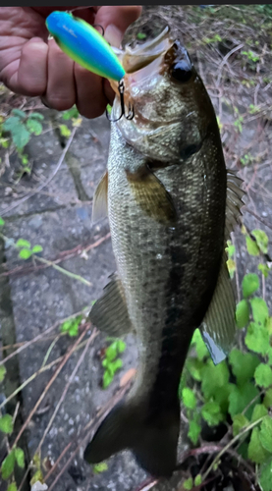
Which is the far one, the point at <123, 187> or the fishing lure located at <87, 49>?
=> point at <123, 187>
Compute the norm of the vector from the point at <174, 72> to the fishing lure located at <87, 49>. Measure in cm. Just the number.
=> 12.9
Estimate the distance from the camera to the point at <174, 72>. Measure in cm. Just the number.
=> 38.5
The point at <138, 218> is how far from the camera (cm)? Just the number.
=> 40.8
Distance between the point at <123, 187> and the point at <149, 96> please
Measure in cm. Just the number.
=> 8.2
How far away from the viewer does the point at <149, 96> sit (cm)? Just the number.
=> 39.0
